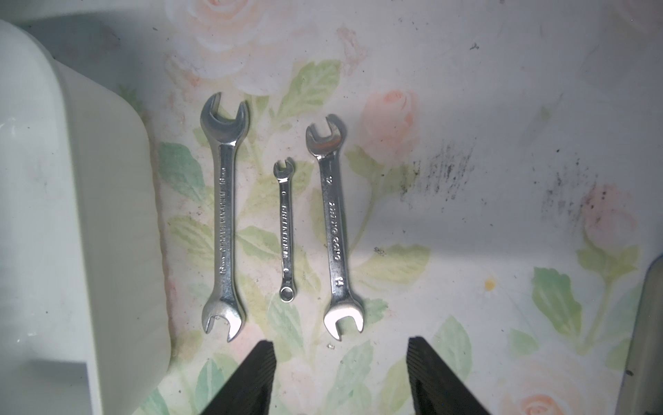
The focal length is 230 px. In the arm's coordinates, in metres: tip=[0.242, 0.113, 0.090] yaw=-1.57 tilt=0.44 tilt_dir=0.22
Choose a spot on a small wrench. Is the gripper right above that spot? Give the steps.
Small wrench: pixel (284, 175)
Spot straight below the gripper: (345, 282)
Gap right in the picture ≈ -0.047 m
Gap up in the picture ≈ 0.074 m
Picture right, in the arm's axes = (cos(yaw), sin(yaw)) = (cos(-1.57), sin(-1.57)) = (0.001, -1.000)
Picture up, in the arm's axes = (-sin(yaw), cos(yaw)) = (1.000, 0.001)
Move = gap right · picture right + gap up · picture up = -0.047 · (0.001, -1.000) + 0.074 · (1.000, 0.001) = (0.074, 0.047) m
New position = tip + move = (0.242, 0.113) + (0.074, 0.047) = (0.316, 0.160) m
Length of the move = √(0.074² + 0.047²) = 0.088 m
Lined up (within 0.02 m)? 0.088 ≥ 0.02, so no
